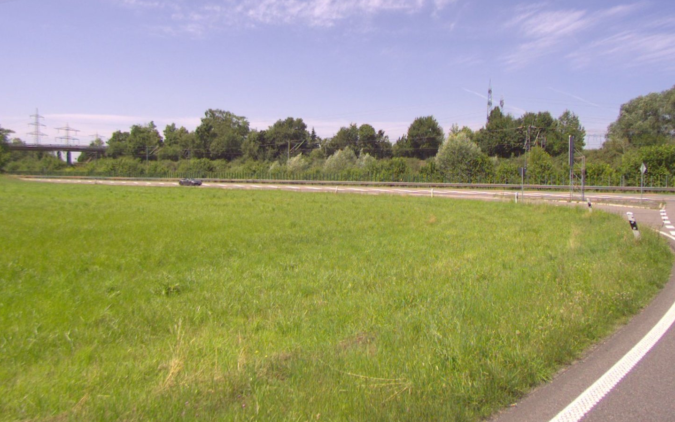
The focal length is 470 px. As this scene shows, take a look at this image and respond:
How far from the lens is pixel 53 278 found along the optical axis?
9584 mm

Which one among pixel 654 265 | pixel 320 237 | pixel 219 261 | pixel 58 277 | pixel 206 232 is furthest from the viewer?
pixel 206 232

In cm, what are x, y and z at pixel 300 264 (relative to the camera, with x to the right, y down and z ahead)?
(-89, 123, 1138)

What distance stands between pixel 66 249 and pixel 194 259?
4.43 metres

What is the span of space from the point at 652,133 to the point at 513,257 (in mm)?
85675

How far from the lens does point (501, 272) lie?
10405mm

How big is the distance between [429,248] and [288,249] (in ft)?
13.9

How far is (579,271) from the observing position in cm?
788

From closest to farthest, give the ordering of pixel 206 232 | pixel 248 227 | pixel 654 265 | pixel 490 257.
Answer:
pixel 654 265, pixel 490 257, pixel 206 232, pixel 248 227

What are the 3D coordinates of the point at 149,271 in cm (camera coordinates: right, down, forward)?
(-432, 133, 1067)

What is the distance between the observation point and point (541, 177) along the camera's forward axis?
5967cm

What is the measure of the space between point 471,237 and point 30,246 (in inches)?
566

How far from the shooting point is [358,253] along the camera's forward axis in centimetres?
1314

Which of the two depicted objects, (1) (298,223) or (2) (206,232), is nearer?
(2) (206,232)

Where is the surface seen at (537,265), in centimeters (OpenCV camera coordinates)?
(454, 118, 1082)

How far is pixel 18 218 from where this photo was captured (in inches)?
829

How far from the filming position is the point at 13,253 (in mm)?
12299

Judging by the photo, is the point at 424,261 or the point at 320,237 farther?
the point at 320,237

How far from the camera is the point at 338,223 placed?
21.4 metres

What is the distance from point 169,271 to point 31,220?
47.8 feet

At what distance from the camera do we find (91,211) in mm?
25203

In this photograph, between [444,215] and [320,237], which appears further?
[444,215]

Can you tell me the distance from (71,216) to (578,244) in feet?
72.7
